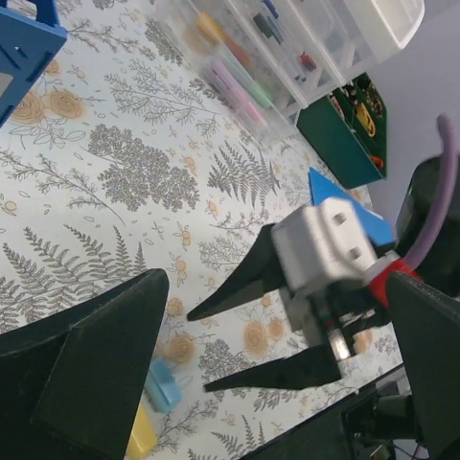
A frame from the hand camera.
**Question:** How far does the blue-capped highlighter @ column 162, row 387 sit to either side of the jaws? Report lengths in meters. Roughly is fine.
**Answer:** 0.10 left

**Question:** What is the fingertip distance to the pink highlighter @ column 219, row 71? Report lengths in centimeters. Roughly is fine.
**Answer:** 44

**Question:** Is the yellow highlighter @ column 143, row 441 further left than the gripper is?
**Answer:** Yes.

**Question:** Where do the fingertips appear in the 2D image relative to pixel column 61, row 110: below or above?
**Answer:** Below.

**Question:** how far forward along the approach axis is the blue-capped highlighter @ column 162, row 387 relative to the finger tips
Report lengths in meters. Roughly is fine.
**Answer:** 0.02

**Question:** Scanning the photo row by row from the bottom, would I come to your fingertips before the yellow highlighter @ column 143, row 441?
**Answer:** No.

